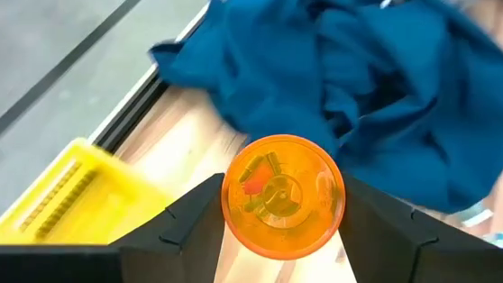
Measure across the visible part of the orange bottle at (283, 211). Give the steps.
True size ≈ 3.7 cm
Endpoints: (283, 135), (283, 260)
Size in the image = 260 - 135 = 125 px
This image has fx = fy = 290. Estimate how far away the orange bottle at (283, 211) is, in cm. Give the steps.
Distance = focal length · true size / size in the image = 290 · 3.7 / 125 = 8.6 cm
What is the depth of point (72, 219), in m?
0.308
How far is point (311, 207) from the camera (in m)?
0.088
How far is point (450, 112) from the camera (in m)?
0.287
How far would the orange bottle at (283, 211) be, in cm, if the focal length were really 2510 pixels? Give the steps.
Distance = focal length · true size / size in the image = 2510 · 3.7 / 125 = 74.3 cm
